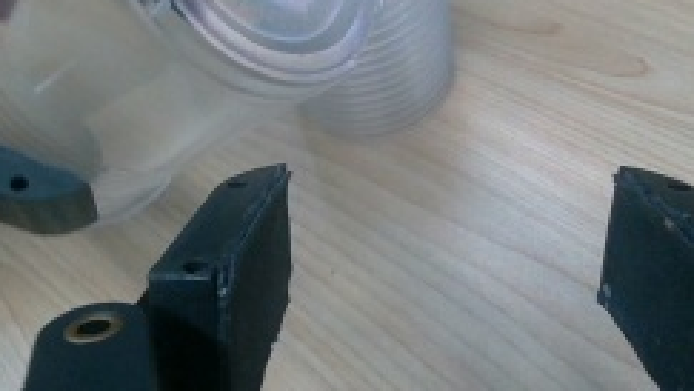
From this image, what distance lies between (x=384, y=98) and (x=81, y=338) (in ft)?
0.576

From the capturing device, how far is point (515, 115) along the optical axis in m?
0.243

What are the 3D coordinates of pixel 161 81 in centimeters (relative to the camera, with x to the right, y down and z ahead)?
(-2.9, -1.8, 10.0)

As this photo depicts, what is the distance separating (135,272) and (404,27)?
135 millimetres

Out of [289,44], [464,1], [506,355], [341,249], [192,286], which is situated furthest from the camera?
[464,1]

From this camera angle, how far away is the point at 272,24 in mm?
95

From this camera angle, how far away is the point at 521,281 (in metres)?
0.206

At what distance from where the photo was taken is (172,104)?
4.11 inches

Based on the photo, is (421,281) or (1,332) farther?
(1,332)

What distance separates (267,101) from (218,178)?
163 mm

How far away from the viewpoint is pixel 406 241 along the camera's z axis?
22.3 centimetres

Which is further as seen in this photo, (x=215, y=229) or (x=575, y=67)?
(x=575, y=67)

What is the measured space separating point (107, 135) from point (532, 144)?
0.165 m

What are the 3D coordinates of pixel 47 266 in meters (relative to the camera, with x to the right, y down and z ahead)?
(-0.116, 0.028, 0.249)

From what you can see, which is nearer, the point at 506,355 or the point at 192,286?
the point at 192,286

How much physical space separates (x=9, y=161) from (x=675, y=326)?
0.119m

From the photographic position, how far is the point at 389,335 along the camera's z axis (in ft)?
0.676

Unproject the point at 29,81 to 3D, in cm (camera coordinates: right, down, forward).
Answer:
(-5.7, -2.1, 11.5)

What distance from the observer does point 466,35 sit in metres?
0.271

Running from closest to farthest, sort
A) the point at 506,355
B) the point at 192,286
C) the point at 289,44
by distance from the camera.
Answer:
the point at 192,286 → the point at 289,44 → the point at 506,355

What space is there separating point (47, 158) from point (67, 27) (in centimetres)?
3.6

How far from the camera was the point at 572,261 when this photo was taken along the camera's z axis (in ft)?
0.676

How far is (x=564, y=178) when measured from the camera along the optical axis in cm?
22.3
